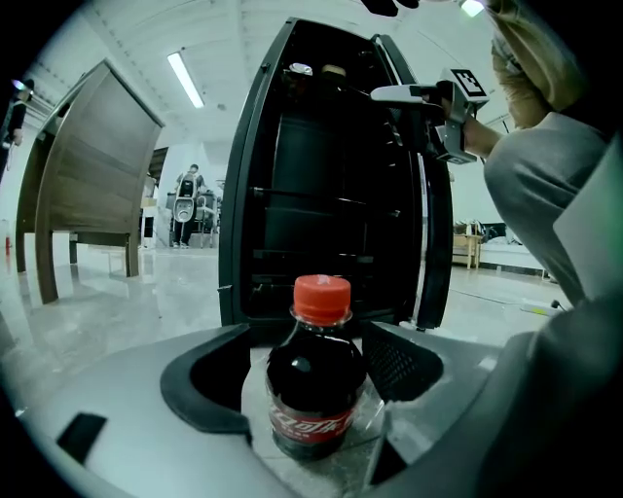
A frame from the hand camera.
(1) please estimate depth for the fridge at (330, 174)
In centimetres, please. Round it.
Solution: 53 centimetres.
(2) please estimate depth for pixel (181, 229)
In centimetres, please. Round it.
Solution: 236 centimetres.
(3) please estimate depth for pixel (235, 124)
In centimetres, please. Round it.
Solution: 257 centimetres.
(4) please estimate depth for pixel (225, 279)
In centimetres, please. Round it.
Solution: 20 centimetres.
